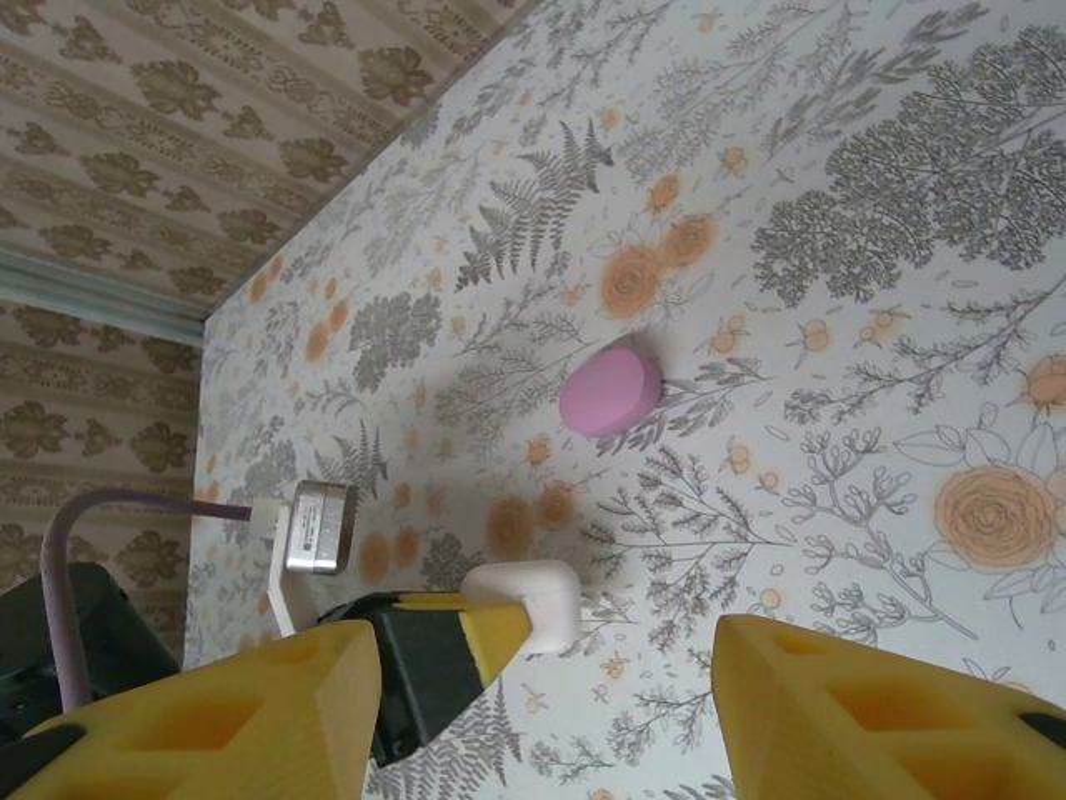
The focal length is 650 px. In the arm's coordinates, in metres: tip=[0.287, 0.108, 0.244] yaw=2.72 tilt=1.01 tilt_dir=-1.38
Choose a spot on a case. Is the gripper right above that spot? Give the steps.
Case: pixel (530, 605)
Where the gripper would land: (938, 621)
Gap right in the picture ≈ -0.160 m
Gap up in the picture ≈ 0.012 m
Picture right, in the arm's axes = (cos(yaw), sin(yaw)) = (cos(2.72), sin(2.72)) = (-0.912, 0.409)
Picture up, in the arm's axes = (-sin(yaw), cos(yaw)) = (-0.409, -0.912)
Move = gap right × picture right + gap up × picture up = -0.160 × (-0.912, 0.409) + 0.012 × (-0.409, -0.912) = (0.141, -0.076) m
Goal = tip + move = (0.287, 0.108) + (0.141, -0.076) = (0.428, 0.032) m
Distance to move = √(0.141² + (-0.076)²) = 0.160 m
Lined up (within 0.02 m)? 0.160 ≥ 0.02, so no
